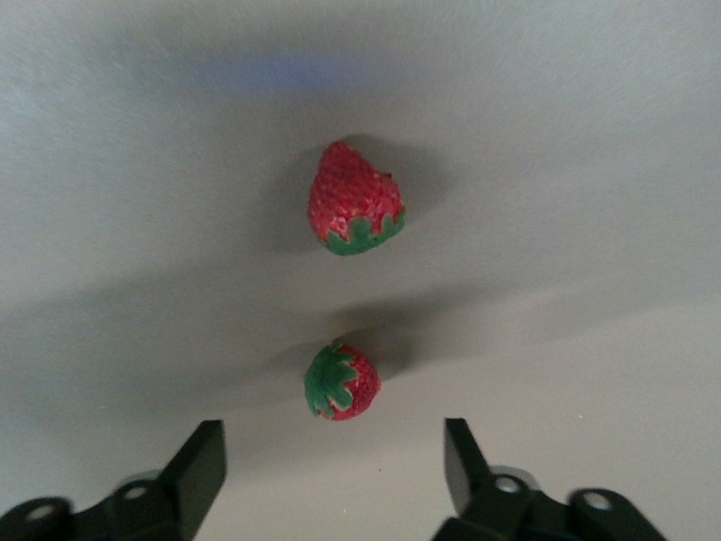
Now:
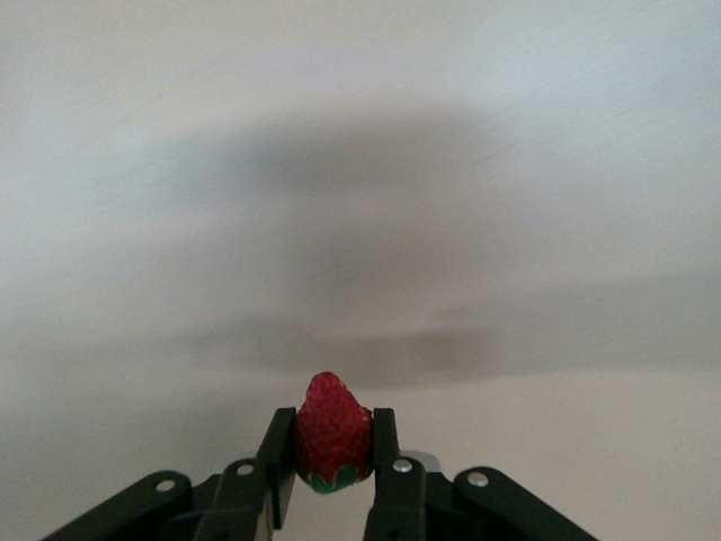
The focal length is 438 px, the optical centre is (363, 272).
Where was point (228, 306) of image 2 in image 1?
out of view
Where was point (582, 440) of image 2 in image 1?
[27, 289]
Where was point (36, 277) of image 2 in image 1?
out of view
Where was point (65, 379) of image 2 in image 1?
out of view
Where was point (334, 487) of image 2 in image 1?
moved
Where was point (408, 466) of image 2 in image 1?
on the gripper
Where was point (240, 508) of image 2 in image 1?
on the gripper
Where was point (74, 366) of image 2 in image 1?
out of view
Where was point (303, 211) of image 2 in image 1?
out of view
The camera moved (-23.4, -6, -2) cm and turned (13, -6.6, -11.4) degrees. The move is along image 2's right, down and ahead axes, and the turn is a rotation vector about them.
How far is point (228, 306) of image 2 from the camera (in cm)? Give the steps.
In image 1: out of view, so can't triangulate
Estimated depth: about 23.0 cm
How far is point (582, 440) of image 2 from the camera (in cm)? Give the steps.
In image 1: (27, 289)
Lens distortion: small
Without the rotation = (27, 289) rotated by (-13, 6.6, 11.4) degrees = (89, 326)
Disparity in x = 89 - 582 = -493 px
Pixels from centre = 89 - 363 = -274 px
Depth = (focal length * move right - pixels from centre * move ahead) / disparity = (438 * (-23.4) - (-274) * (-2)) / (-493) = (-10249.2 - 548) / (-493) = -10797.2 / (-493) = 21.9 cm
